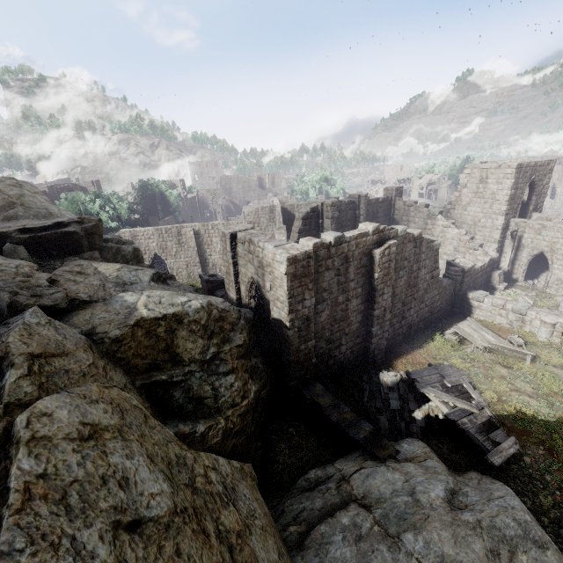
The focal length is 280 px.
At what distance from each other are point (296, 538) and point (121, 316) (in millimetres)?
7114

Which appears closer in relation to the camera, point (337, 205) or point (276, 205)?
point (337, 205)

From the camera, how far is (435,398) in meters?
11.1

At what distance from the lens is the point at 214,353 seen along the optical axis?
8.51 meters

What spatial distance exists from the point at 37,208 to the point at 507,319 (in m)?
27.9

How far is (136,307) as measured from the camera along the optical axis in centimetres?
764

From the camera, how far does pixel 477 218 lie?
2606 centimetres

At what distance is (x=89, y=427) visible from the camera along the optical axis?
3.69 m

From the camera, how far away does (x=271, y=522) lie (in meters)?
6.09

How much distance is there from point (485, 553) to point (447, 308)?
15675 millimetres

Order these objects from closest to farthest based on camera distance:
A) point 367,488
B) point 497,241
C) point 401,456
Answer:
point 367,488 < point 401,456 < point 497,241

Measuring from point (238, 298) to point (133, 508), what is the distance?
11.6 meters

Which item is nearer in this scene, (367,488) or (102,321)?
(102,321)

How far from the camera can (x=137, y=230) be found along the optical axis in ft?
99.4

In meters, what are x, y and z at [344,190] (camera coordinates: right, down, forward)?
(17.39, -25.17, 77.81)

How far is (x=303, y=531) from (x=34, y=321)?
8.01 metres

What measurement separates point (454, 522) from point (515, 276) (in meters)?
26.0

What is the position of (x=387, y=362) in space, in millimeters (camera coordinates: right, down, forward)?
(5807, 4458, 15422)

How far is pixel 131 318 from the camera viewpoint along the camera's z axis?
699 centimetres

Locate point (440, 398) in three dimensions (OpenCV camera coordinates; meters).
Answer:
(6.29, 4.65, 11.15)

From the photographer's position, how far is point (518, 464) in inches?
376

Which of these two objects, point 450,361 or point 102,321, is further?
point 450,361

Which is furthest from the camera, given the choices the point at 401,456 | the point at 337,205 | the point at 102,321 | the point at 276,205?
the point at 276,205
